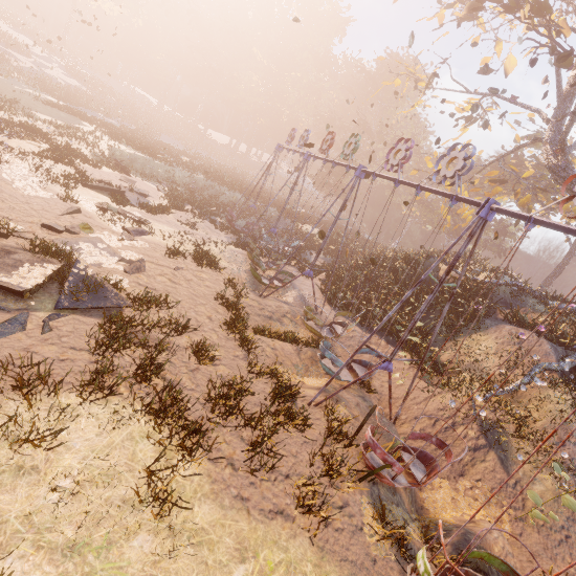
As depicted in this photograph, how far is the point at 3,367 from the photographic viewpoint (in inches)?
212

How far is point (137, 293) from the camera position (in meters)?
9.03

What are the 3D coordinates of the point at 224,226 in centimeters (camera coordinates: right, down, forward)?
(-406, -390, 2110)

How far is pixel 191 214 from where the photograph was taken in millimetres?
20827

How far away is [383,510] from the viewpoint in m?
6.44

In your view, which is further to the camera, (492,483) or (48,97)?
(48,97)

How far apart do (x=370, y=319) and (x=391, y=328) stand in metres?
1.01

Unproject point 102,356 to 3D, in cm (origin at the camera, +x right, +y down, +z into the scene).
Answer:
(-379, 139, 672)

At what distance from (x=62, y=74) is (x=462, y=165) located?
2264 inches

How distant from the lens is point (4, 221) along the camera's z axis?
9.18m

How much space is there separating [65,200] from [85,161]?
27.3 feet

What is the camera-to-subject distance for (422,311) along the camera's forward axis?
326 inches

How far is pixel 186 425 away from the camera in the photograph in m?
6.26

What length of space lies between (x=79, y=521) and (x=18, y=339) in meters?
3.77

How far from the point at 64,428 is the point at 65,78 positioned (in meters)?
57.6

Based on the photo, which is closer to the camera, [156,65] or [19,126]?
[19,126]

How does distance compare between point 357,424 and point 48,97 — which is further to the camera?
point 48,97

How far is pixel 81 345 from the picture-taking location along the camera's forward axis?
6878 mm

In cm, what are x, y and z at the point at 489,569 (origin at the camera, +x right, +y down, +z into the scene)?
(395, 553, 679)

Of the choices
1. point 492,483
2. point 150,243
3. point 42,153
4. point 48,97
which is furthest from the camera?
point 48,97

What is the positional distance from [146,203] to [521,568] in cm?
1893

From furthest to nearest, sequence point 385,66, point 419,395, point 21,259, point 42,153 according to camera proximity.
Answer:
point 385,66
point 42,153
point 419,395
point 21,259

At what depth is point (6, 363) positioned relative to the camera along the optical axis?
5.70 metres
